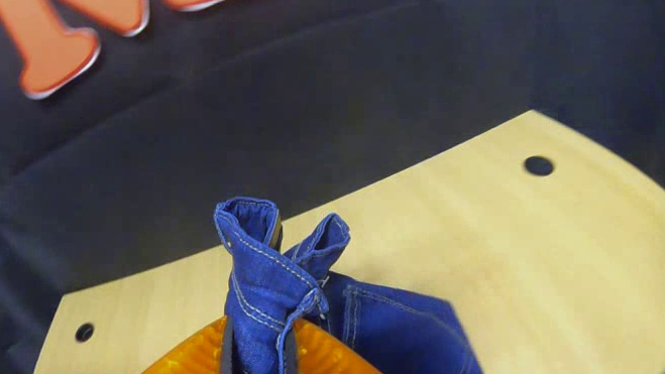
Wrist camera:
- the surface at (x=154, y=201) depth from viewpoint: 44.4 centimeters
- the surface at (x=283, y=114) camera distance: 41.9 centimeters
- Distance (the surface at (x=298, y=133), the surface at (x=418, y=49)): 22.6 centimeters
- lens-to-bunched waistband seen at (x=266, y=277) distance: 13.4 centimeters
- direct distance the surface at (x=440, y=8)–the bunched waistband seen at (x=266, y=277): 45.7 centimeters
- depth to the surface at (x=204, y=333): 11.6 centimeters
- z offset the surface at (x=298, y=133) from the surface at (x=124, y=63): 15.7 centimeters
